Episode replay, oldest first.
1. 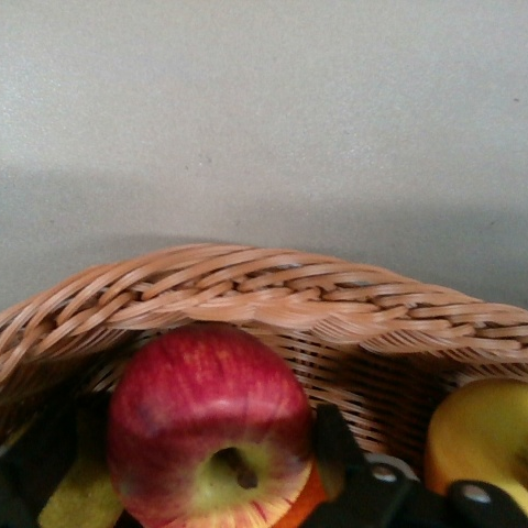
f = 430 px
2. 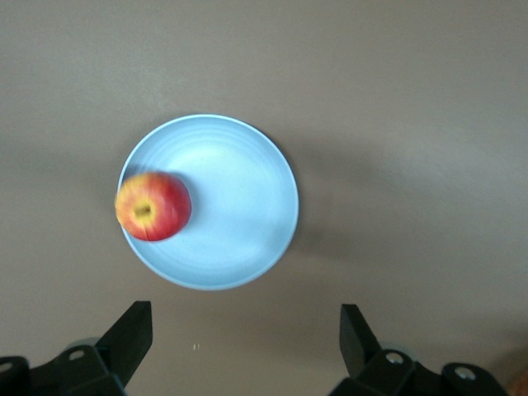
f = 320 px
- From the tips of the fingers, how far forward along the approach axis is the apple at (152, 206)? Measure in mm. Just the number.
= 162
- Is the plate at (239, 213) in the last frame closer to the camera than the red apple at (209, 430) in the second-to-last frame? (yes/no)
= no
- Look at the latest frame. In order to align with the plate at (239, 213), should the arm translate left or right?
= left
